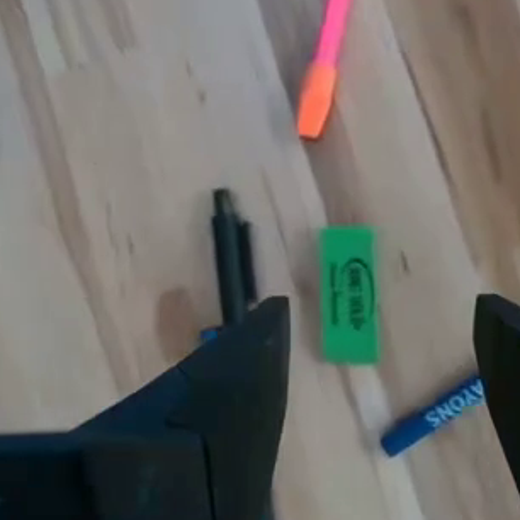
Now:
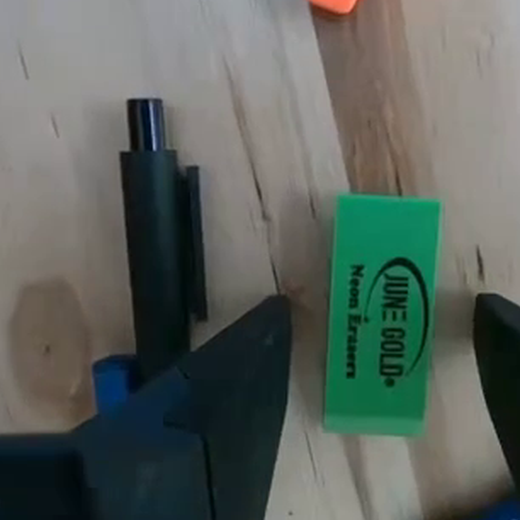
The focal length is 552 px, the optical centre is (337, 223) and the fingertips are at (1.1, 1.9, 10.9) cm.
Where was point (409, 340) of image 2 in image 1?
[365, 302]
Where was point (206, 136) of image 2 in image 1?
[251, 205]
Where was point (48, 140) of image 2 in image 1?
[174, 215]
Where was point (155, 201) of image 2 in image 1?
[229, 241]
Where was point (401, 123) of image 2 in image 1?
[352, 189]
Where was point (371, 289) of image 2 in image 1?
[341, 276]
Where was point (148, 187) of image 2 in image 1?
[225, 234]
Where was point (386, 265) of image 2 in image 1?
[348, 263]
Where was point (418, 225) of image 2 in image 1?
[364, 240]
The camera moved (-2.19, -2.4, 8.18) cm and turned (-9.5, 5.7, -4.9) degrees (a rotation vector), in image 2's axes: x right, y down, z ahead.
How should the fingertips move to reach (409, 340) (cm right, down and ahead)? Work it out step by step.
Match in image 1: (365, 302)
Lens distortion: small
Without the rotation = (365, 302) rotated by (9.5, -5.7, 4.9) degrees = (307, 210)
Parallax in y = 210 − 340 = -130 px
Pixels from centre = 210 − 223 = -13 px
Depth = (focal length × move down − pixels from centre × move ahead) / parallax = (552 × (-2.4) − (-13) × 8.18) / (-130) = (-1324.8 − (-106.34)) / (-130) = -1218.46 / (-130) = 9.4 cm
Right of the camera = (x − centre x) × depth / focal length = (409 − 337) × 9.4 / 552 = 1.2 cm
Down from the camera = (y − centre y) × depth / focal length = (340 − 223) × 9.4 / 552 = 2.0 cm
Offset = (right, down, depth) − fingertips = (1.2, 2.0, 9.4) − (1.1, 1.9, 10.9) = (0.1, 0.1, -1.5) cm
Would closing now pinch that exact spot? yes
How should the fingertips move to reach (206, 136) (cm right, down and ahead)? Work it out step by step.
Match in image 1: (251, 205)
Lens distortion: small
Without the rotation = (251, 205) rotated by (9.5, -5.7, 4.9) degrees = (197, 101)
Parallax in y = 101 − 136 = -35 px
Pixels from centre = 101 − 223 = -122 px
Depth = (focal length × move down − pixels from centre × move ahead) / parallax = (552 × (-2.4) − (-122) × 8.18) / (-35) = (-1324.8 − (-997.96)) / (-35) = -326.84 / (-35) = 9.3 cm
Right of the camera = (x − centre x) × depth / focal length = (206 − 337) × 9.3 / 552 = -2.2 cm
Down from the camera = (y − centre y) × depth / focal length = (136 − 223) × 9.3 / 552 = -1.5 cm
Offset = (right, down, depth) − fingertips = (-2.2, -1.5, 9.3) − (1.1, 1.9, 10.9) = (-3.3, -3.4, -1.6) cm
Would closing now pinch that exact spot? no
